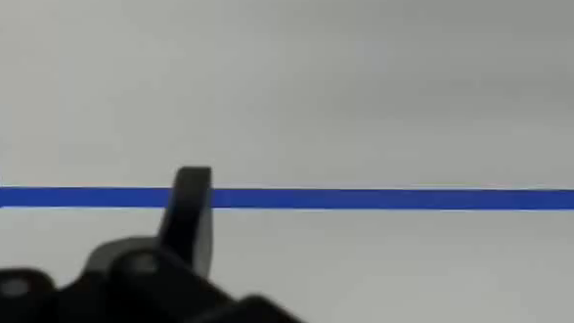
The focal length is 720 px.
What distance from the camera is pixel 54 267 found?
783 millimetres

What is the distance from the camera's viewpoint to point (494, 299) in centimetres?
78.3

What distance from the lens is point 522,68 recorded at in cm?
64.7

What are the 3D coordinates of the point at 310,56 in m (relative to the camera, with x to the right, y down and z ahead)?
(0.021, -0.096, 0.647)

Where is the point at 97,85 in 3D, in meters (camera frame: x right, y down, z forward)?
(-0.179, -0.072, 0.667)

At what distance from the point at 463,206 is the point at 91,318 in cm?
64.5

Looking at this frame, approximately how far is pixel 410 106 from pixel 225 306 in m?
0.59

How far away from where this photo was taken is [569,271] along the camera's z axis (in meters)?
0.76

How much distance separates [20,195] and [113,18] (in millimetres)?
226

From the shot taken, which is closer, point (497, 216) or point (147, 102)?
point (147, 102)

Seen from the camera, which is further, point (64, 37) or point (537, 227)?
point (537, 227)

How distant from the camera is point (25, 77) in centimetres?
66.6

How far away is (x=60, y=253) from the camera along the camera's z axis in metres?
0.77

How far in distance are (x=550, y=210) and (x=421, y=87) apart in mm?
190

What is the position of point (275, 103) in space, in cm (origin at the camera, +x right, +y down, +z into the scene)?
(-1.1, -5.5, 67.2)

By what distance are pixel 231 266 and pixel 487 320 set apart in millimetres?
284

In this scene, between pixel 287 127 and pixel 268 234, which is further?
pixel 268 234

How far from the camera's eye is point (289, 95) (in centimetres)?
66.8

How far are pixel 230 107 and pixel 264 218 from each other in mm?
130

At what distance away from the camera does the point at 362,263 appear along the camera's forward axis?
0.76 metres

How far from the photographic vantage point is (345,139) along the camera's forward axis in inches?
27.12
